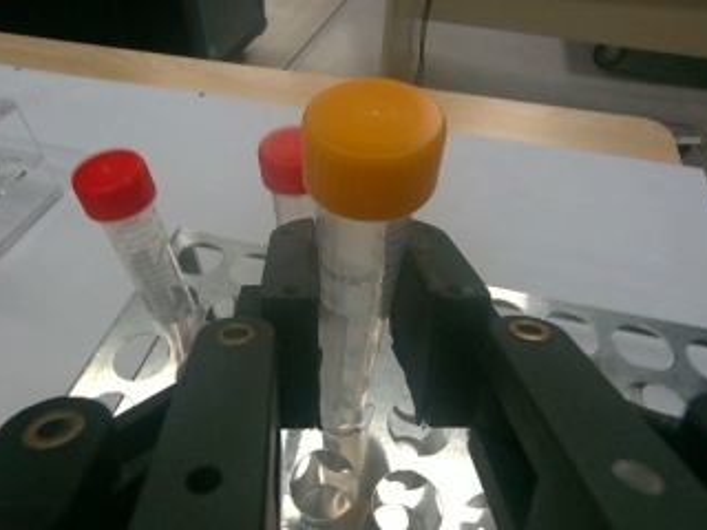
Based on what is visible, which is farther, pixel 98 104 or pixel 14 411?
pixel 98 104

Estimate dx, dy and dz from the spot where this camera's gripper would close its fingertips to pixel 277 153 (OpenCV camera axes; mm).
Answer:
(-22, -38, 21)

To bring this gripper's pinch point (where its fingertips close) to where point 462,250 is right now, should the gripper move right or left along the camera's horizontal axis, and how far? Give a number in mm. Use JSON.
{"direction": "right", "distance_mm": 65}

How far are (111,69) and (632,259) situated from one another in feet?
1.667

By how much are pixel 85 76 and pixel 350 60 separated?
1.708 m

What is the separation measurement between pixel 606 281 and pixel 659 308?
29 mm

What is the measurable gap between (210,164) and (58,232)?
0.114 metres

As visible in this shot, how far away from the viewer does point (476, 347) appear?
0.080m

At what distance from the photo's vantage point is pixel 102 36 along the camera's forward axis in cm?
128.7

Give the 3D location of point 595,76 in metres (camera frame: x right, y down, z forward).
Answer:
(0.954, -0.749, 1.963)

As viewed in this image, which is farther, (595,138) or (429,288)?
(595,138)

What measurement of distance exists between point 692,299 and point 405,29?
1481 millimetres

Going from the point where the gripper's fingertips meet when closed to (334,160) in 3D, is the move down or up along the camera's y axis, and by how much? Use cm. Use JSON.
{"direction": "up", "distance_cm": 1.9}

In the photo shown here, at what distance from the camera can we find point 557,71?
197.5cm

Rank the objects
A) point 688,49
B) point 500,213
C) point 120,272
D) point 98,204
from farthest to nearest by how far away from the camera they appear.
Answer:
point 688,49 → point 500,213 → point 120,272 → point 98,204

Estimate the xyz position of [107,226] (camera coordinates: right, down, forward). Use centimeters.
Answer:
(-7.1, -1.1, 13.3)

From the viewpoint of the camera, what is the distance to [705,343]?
173mm

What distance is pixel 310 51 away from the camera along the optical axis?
207.0cm

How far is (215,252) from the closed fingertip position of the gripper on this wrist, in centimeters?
10.4

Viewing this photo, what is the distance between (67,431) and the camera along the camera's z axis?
0.188ft

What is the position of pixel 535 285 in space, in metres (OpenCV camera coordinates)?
(0.104, 0.012, 0.283)

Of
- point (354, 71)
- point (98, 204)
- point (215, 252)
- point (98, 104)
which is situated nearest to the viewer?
point (98, 204)

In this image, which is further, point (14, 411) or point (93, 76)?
point (93, 76)

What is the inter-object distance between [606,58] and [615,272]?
2.093 metres

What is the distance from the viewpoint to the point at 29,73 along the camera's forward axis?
0.439 m

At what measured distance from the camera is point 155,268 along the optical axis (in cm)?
14.9

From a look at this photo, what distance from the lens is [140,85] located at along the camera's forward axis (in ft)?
1.406
